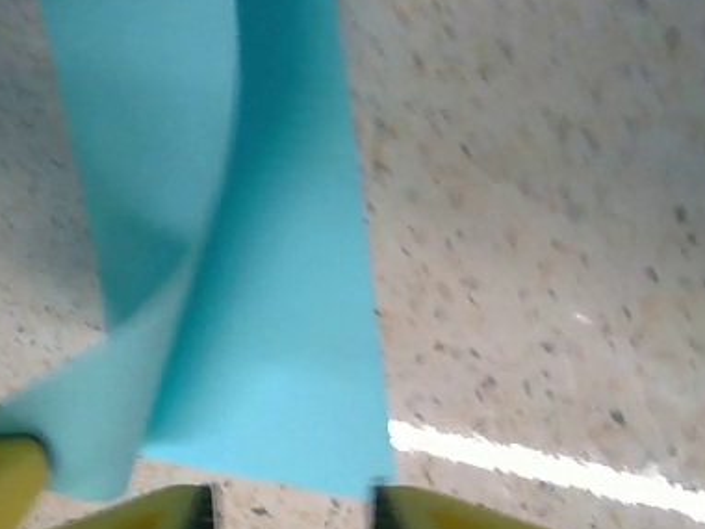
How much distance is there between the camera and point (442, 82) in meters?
0.15

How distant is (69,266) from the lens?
23.1cm

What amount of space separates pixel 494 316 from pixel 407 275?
0.070 ft

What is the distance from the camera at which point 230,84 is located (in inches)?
7.12

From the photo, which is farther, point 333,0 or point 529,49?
point 333,0

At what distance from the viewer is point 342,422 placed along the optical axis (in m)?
0.18

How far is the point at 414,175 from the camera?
6.22 inches

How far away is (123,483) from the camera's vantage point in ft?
0.60

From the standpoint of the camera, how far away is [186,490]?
86 millimetres

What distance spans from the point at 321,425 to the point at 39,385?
0.229ft

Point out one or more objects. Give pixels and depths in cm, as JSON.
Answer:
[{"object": "speckled desk", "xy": [615, 77], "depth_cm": 13.3}]

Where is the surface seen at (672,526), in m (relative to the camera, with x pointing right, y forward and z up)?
(0.060, 0.142, -0.049)

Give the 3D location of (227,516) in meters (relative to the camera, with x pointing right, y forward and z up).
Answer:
(-0.037, 0.209, -0.073)

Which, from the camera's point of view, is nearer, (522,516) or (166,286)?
(522,516)

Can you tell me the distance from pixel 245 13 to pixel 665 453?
13.2 cm

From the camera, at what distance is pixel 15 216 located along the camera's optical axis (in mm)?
243

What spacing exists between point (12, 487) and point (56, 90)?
0.13m

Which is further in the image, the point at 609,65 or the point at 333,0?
the point at 333,0
